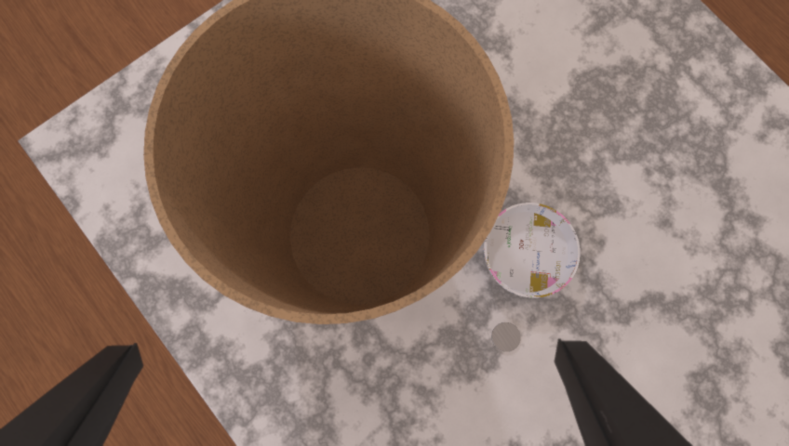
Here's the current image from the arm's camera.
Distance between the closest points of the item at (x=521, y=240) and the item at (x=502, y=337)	2 cm
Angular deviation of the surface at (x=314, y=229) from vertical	90 degrees
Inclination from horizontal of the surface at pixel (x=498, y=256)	0 degrees
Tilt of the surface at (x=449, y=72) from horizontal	89 degrees
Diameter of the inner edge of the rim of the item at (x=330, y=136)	13 cm
